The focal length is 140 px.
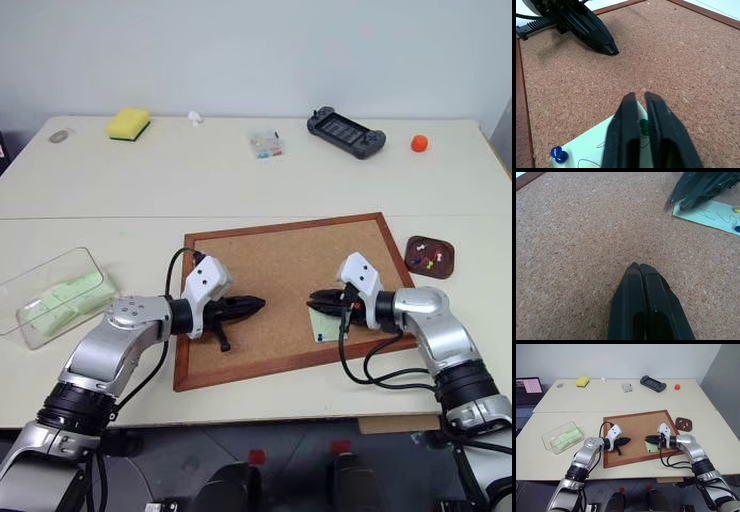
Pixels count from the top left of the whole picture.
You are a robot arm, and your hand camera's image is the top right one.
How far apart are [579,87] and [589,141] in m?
0.053

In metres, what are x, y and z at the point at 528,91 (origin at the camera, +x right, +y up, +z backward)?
(-0.095, -0.007, -0.133)

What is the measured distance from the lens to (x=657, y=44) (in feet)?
0.551

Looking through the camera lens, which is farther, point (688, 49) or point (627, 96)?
point (688, 49)

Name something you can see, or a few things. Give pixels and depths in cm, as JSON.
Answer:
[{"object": "blue pushpin", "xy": [558, 154], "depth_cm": 8.2}, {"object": "green pushpin", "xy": [643, 124], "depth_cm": 9.9}]

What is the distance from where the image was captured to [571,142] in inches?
3.88

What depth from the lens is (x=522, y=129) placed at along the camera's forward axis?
106mm

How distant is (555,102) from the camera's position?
0.401 ft

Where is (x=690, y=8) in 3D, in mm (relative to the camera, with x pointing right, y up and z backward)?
(107, 126, -228)

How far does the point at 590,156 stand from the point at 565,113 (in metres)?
0.042

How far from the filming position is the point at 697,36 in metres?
0.176

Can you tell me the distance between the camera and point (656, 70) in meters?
0.140

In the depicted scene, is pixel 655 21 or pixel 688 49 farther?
pixel 655 21

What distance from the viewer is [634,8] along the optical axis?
24.5 cm

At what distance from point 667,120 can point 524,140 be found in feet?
0.339

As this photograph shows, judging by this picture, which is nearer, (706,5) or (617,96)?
(617,96)

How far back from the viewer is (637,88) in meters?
0.127

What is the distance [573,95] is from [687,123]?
3.91 inches
